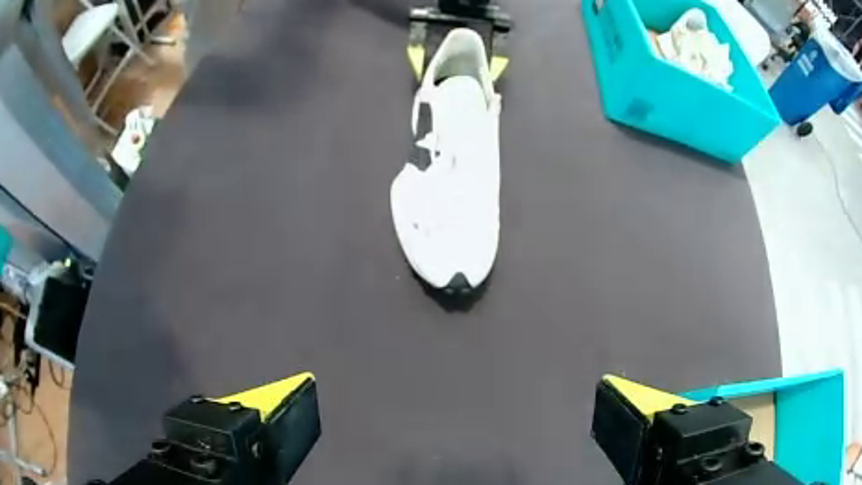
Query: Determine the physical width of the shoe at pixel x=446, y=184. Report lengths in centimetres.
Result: 8.8 centimetres
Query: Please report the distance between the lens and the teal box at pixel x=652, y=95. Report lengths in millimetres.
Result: 493 millimetres
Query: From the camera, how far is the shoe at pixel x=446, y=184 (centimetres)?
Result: 35.8 centimetres
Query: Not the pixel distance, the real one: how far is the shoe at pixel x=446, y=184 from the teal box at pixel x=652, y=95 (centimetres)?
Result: 36.0 centimetres
